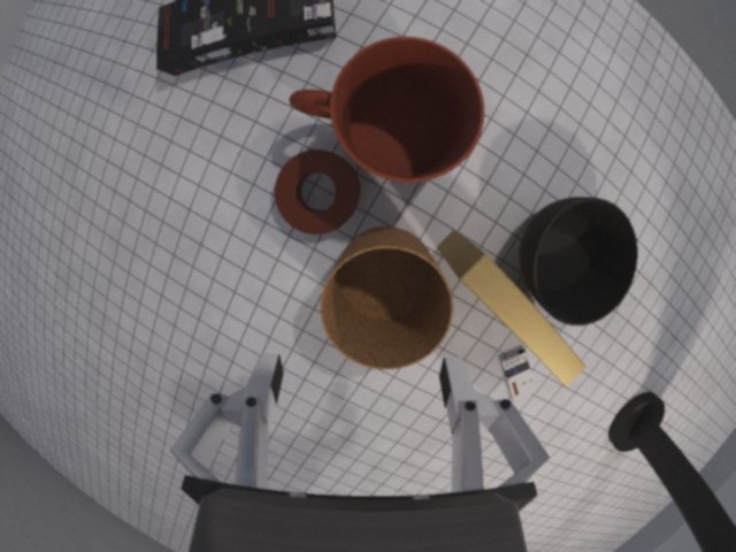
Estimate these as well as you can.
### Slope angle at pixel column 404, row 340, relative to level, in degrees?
90

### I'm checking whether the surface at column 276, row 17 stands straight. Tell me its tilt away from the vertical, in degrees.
90

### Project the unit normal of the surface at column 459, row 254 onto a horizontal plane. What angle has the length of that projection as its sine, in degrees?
90

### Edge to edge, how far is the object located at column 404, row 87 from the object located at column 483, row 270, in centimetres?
5

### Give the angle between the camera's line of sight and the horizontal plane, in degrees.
74

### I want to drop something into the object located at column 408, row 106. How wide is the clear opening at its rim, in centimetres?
8

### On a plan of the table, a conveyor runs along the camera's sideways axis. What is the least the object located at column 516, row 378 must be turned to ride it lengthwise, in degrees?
65

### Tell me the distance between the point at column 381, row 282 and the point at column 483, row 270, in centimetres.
12

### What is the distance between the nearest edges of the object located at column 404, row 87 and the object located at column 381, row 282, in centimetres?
4

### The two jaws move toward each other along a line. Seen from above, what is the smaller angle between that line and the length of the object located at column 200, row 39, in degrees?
6

